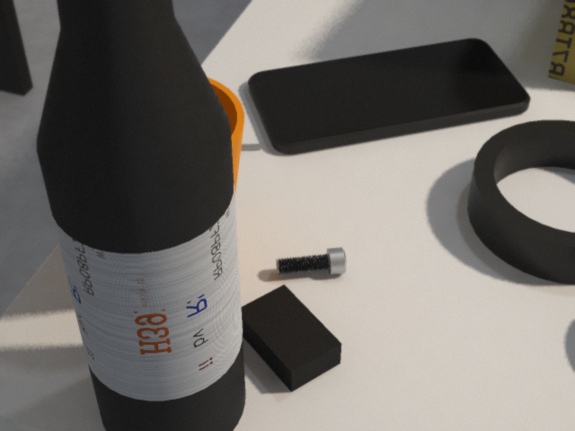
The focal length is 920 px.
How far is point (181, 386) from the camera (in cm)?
32.7
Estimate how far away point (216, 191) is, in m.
0.28
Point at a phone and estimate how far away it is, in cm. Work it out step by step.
Location: (384, 95)
Opposite edges: (259, 115), (510, 71)
Apparent size = √((510 - 259)² + (115 - 71)²) = 255 px
Physical size ≈ 15.1 cm
Distance = focal length · physical size / apparent size = 920 · 15.1 / 255 = 54.5 cm
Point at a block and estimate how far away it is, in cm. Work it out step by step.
Location: (289, 338)
Opposite edges: (256, 299), (321, 374)
Apparent size = √((321 - 256)² + (374 - 299)²) = 99 px
Physical size ≈ 4.4 cm
Distance = focal length · physical size / apparent size = 920 · 4.4 / 99 = 40.9 cm
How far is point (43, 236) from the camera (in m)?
1.66
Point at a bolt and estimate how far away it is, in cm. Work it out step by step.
Location: (315, 262)
Opposite edges: (277, 266), (345, 260)
Apparent size = √((345 - 277)² + (266 - 260)²) = 68 px
Physical size ≈ 3.1 cm
Distance = focal length · physical size / apparent size = 920 · 3.1 / 68 = 41.9 cm
